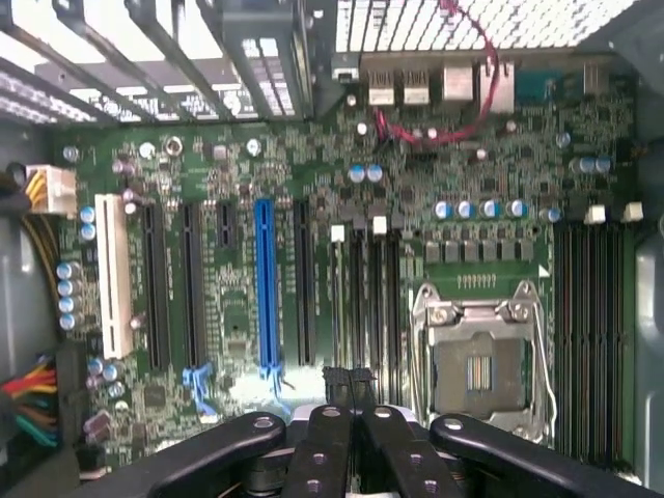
[request] Answer this for the image: the empty socket at (479, 358) closer to the camera than the surface at (31, 176)? (Y/N)
[reply] N
[request] Which is the far one, the surface at (370, 412) or the surface at (535, 464)?
[reply] surface at (370, 412)
[request] Between the surface at (51, 117) and the surface at (128, 21), what's closest to the camera?
[reply] surface at (128, 21)
[request] The surface at (159, 136) — depth, in centimetres? Just the number.
[reply] 22.4
[request] If I'm looking through this camera, how far away is the surface at (481, 430), in centimetres? Just the number.
[reply] 9.8
